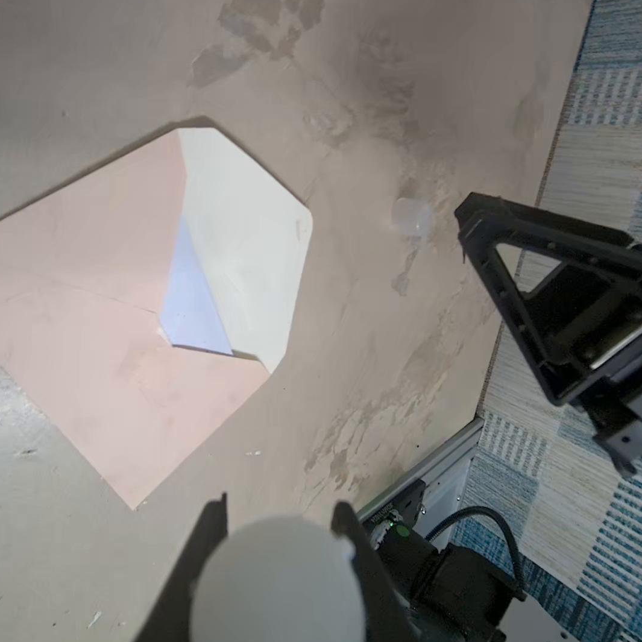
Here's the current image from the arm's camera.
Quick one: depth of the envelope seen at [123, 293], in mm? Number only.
193
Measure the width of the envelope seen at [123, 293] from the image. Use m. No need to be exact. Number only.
0.15
